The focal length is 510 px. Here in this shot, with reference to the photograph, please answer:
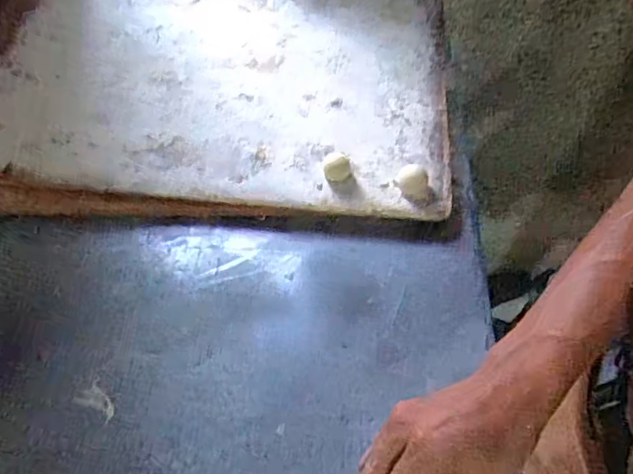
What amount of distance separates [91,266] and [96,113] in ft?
0.698

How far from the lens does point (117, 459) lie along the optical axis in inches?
16.89

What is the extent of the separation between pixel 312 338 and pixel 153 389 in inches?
6.30

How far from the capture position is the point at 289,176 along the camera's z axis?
1.934ft

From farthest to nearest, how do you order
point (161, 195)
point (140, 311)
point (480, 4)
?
point (480, 4) → point (161, 195) → point (140, 311)

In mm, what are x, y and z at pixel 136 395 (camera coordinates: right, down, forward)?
(-169, 148, 465)

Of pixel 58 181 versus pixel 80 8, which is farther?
pixel 80 8

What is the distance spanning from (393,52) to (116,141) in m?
0.379

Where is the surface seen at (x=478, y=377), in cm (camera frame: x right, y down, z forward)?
(10.8, 9.5, 34.9)

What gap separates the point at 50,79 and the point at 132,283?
37.1 cm

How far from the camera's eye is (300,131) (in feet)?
2.067

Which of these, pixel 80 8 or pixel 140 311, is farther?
pixel 80 8

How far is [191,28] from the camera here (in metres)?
0.743

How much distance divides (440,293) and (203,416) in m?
0.259

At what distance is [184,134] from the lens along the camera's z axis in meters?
0.623

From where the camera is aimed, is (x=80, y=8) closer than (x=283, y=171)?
No

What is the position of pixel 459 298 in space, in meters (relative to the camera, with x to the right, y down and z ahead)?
(0.141, 0.062, 0.521)

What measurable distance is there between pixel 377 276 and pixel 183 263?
0.207 metres

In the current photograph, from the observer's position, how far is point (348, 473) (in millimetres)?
429

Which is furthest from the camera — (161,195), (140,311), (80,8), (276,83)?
(80,8)

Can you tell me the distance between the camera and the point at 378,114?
0.637m

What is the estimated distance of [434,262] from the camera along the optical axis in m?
0.549

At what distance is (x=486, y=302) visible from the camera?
52.0 cm
